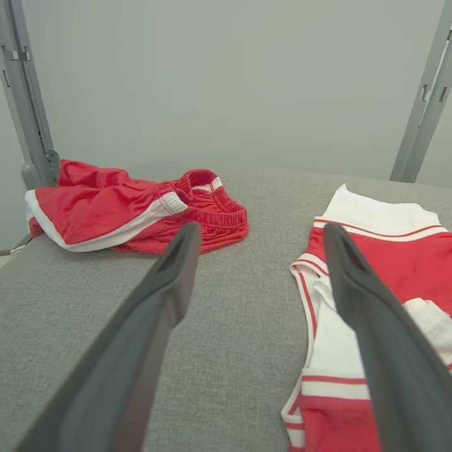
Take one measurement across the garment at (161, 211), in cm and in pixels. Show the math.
Physical span ≈ 25.6 cm
Endpoints: (26, 202), (246, 218)
Apparent span = sqrt((246 - 26)^2 + (218 - 202)^2) = 221 px
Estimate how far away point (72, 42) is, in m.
0.73
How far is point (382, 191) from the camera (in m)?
0.49
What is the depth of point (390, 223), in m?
0.39
